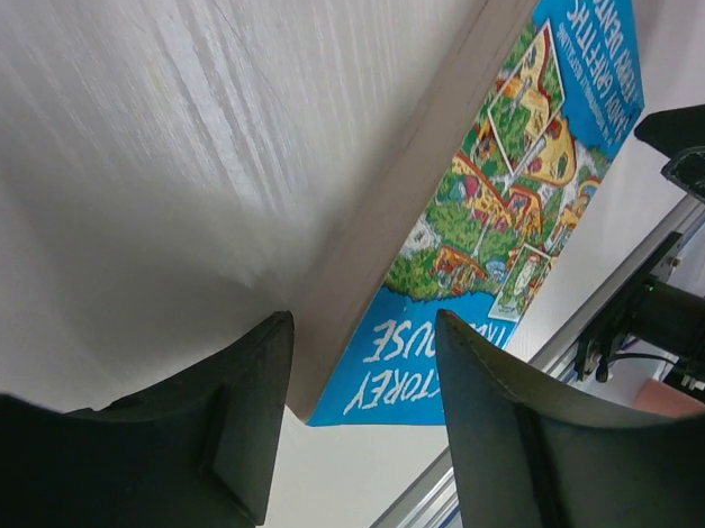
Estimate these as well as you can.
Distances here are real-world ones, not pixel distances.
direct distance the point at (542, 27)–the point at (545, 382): 12.2 centimetres
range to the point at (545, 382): 8.6 centimetres
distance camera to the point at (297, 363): 15.0 centimetres
